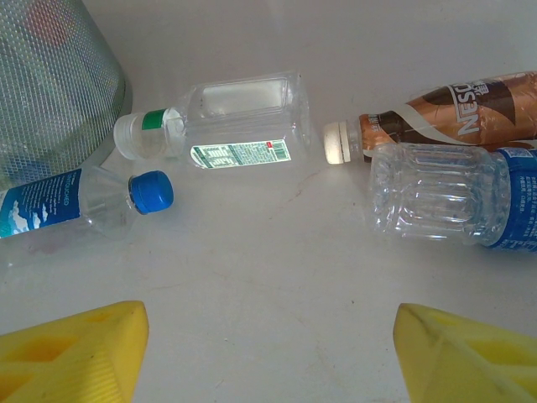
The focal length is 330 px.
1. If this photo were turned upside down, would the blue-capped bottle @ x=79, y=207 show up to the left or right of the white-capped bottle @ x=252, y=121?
Right.
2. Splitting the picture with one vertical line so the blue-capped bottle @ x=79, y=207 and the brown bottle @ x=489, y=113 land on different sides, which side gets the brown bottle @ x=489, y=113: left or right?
Right.
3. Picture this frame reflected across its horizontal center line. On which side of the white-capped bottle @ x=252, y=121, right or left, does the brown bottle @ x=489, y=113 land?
Right.
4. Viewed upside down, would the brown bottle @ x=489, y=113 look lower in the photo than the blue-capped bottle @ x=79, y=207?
Yes.
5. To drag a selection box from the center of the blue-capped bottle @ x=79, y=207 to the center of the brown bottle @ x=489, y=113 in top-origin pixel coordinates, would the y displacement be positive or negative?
Negative.
